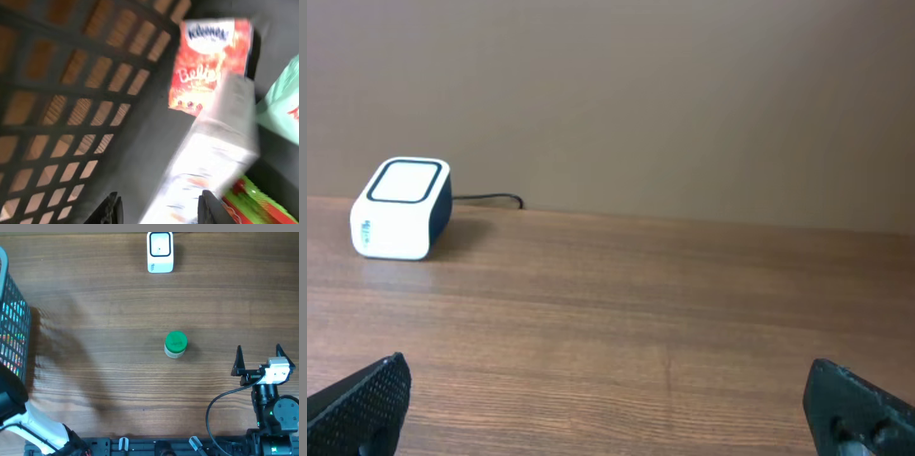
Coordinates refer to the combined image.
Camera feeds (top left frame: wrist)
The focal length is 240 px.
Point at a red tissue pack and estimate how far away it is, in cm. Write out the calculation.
Pixel: (209, 64)
Opposite edges: (175, 60), (245, 71)
Span in the image = √((245 − 175)² + (71 − 60)²) = 71 px
Physical span ≈ 5.5 cm
Depth = focal length × physical span / span in the image = 240 × 5.5 / 71 = 18.6 cm
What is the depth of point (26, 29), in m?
0.13
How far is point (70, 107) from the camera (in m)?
0.18
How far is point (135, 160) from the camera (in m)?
0.25
